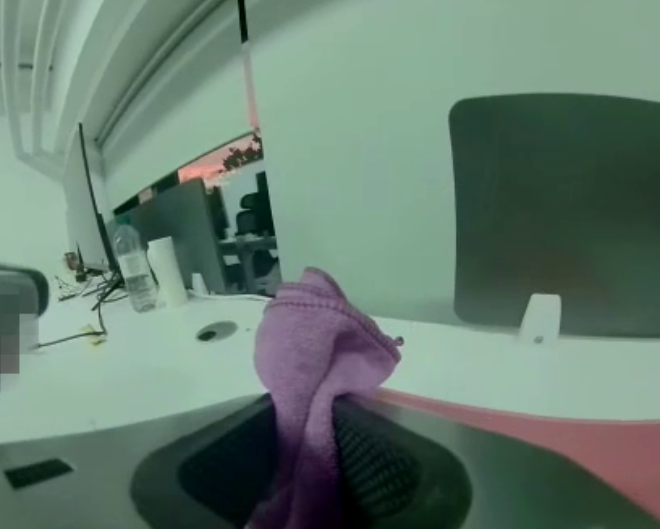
1. Distance of pixel (419, 393) from the lens? Use inches. Just the number.
8
2. At what distance from the camera does pixel (304, 334) appear? Use inches. Just the number.
4
3. What's the as-the-crow-flies distance from pixel (520, 335) to pixel (304, 334)? Use inches. Just the number.
10
4. Give the depth of pixel (206, 264) relative to the camera. Use inches. Just the number.
18
5. how far pixel (285, 387) from pixel (225, 416)
Use inches. Just the number.
1
